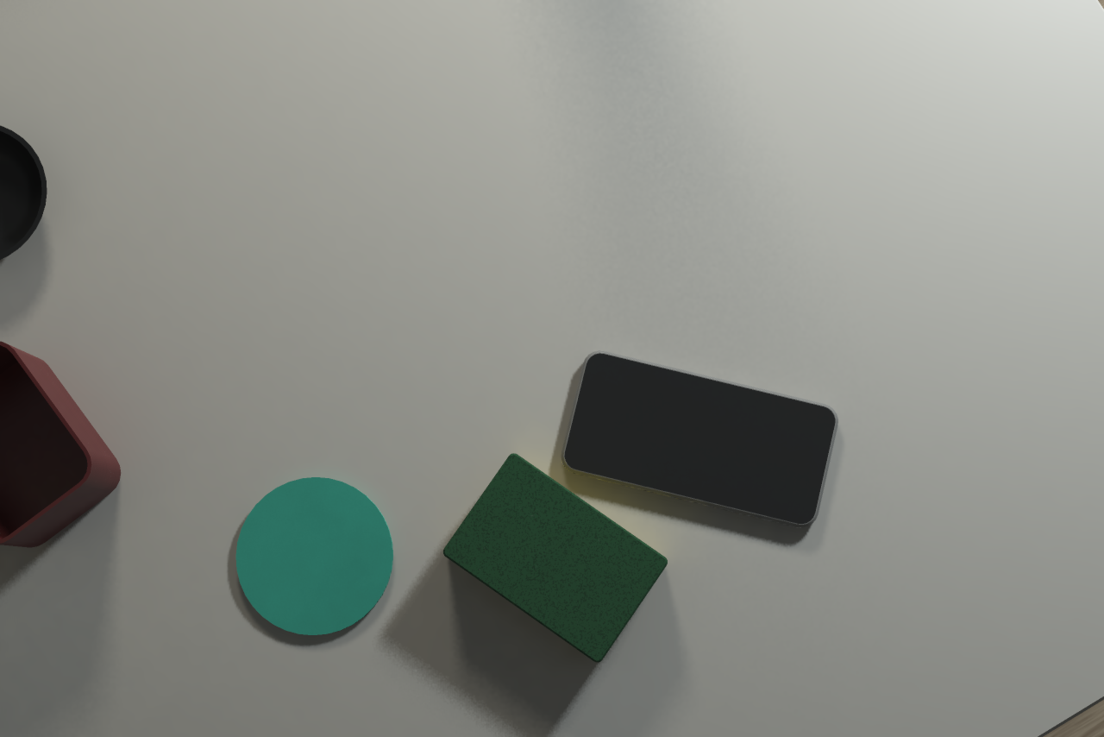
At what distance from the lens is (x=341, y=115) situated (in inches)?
38.49

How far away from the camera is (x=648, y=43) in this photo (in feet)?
3.22

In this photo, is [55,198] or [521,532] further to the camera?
[55,198]

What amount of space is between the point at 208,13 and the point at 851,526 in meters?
0.49

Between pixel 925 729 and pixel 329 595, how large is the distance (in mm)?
344

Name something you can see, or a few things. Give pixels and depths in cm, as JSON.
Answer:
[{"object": "coaster", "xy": [314, 556], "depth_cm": 93.7}]

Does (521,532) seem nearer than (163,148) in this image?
Yes

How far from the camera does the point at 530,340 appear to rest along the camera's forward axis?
3.140 feet

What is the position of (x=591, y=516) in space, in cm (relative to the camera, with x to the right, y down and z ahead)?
(2.2, 8.2, 91.1)

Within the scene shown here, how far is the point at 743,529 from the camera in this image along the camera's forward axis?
3.084 feet

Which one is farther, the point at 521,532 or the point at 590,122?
the point at 590,122

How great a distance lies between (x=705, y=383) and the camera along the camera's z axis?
94.4 cm

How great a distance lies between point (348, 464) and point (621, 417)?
0.16 metres

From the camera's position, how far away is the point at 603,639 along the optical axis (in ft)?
2.96

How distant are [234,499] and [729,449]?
0.29 meters

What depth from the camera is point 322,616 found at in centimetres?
93.2

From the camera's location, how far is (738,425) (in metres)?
0.94

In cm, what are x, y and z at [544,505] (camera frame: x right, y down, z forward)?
(-0.4, 7.6, 91.2)
